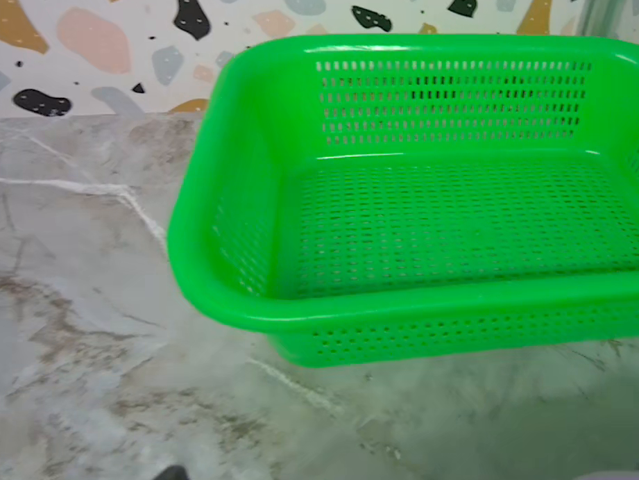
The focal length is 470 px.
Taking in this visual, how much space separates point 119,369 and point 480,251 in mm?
243

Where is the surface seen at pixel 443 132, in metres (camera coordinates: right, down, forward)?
(0.113, -0.091, 0.405)

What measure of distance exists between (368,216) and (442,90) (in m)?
0.123

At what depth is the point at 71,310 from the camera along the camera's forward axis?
34.7cm

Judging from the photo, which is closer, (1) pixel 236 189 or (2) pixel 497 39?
(1) pixel 236 189

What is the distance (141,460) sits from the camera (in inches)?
10.79

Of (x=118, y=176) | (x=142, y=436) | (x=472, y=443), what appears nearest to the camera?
(x=472, y=443)

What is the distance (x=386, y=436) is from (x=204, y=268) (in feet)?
0.427

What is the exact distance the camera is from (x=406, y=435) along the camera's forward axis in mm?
261

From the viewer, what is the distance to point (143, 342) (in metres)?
0.324

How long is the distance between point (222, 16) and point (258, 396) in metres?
0.338

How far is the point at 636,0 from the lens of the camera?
1.293ft

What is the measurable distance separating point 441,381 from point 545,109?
25.8 centimetres

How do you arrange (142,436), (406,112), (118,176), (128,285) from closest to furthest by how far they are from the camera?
(142,436) → (128,285) → (406,112) → (118,176)

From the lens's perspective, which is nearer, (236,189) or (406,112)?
(236,189)

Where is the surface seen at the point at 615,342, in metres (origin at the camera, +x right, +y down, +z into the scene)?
(0.196, 0.065, 0.279)

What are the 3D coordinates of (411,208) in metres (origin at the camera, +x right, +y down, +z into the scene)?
(0.076, -0.024, 0.372)

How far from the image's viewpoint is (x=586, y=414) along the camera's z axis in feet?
0.827

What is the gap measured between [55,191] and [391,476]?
342mm

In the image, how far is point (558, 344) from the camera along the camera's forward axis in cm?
28.4

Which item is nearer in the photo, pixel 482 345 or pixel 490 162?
pixel 482 345

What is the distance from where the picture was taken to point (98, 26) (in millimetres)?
479

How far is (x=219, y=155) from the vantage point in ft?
0.944
